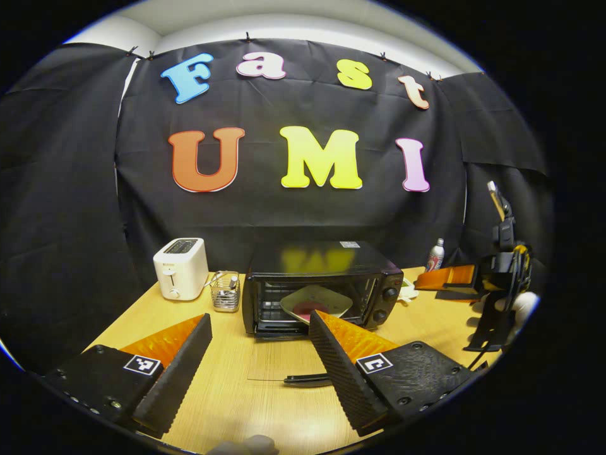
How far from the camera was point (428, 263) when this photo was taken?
674 millimetres

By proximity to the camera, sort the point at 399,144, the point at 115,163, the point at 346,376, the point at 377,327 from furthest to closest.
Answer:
the point at 399,144, the point at 115,163, the point at 377,327, the point at 346,376

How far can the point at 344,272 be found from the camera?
387 mm

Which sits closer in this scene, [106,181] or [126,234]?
[106,181]

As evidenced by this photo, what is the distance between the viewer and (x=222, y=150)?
0.708 metres

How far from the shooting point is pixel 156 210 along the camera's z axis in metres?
0.664

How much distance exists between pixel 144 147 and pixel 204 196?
0.375m

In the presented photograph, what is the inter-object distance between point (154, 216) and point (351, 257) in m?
0.763

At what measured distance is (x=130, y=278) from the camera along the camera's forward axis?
62.7cm

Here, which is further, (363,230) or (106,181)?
(363,230)

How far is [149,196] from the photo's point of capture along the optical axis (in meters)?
0.637

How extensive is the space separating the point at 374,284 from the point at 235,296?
364 millimetres

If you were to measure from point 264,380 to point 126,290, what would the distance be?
77.2 centimetres

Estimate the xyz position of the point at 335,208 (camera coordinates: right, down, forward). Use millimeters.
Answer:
(138, -88, 835)

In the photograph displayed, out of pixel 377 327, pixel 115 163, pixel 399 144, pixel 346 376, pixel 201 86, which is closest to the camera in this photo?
pixel 346 376

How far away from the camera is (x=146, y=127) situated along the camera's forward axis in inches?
21.96

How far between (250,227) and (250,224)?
1.4 cm

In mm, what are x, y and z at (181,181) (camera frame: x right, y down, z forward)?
(-479, -220, 684)

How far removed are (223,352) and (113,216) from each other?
71.9 centimetres

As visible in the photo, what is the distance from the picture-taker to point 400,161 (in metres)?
0.844

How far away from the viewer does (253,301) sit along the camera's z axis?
0.378 m

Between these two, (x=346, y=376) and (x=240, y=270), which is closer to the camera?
(x=346, y=376)

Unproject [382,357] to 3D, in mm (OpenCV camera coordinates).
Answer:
(42, 68, 72)
